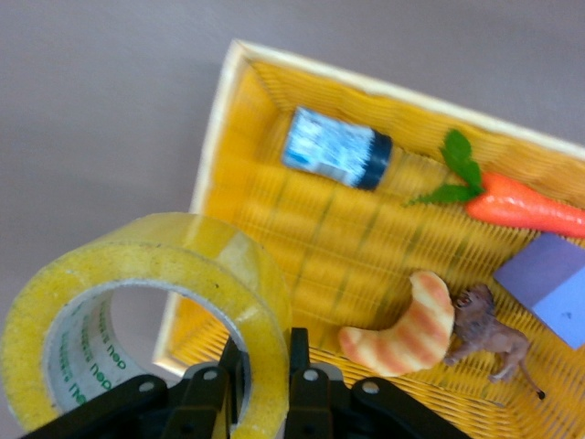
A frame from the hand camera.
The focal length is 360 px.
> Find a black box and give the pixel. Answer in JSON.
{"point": null}
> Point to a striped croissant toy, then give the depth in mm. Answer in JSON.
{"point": [407, 330], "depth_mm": 329}
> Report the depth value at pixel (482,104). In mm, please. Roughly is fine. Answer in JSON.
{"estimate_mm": 300}
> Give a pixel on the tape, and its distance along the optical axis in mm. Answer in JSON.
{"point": [147, 303], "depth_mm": 369}
